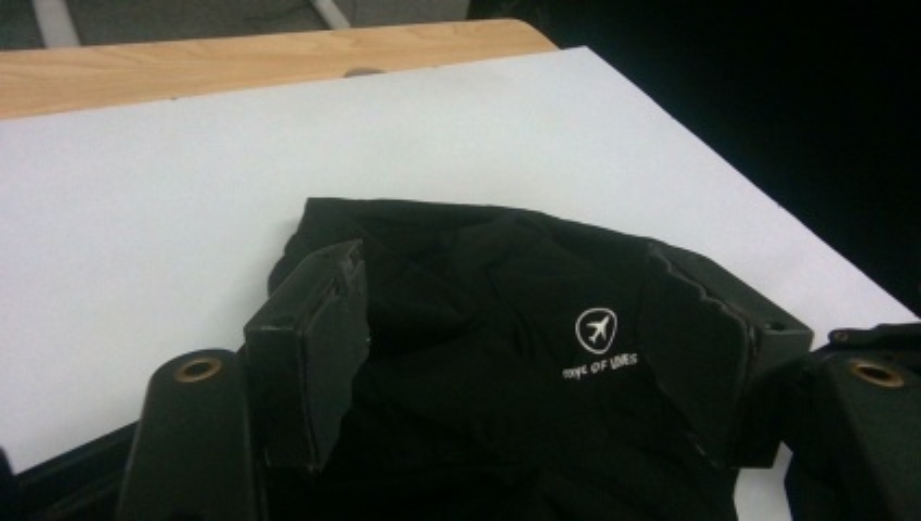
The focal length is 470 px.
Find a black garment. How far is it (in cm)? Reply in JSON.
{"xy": [507, 424], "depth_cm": 20.8}
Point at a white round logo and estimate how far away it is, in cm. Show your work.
Pixel: (596, 320)
Opposite edges: (596, 309), (596, 352)
Apparent size = 352 − 309 = 43 px
True size ≈ 2.4 cm
Depth = focal length × true size ÷ apparent size = 470 × 2.4 ÷ 43 = 26.2 cm
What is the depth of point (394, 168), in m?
0.306
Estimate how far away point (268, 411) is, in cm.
6.9
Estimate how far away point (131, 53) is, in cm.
33.7
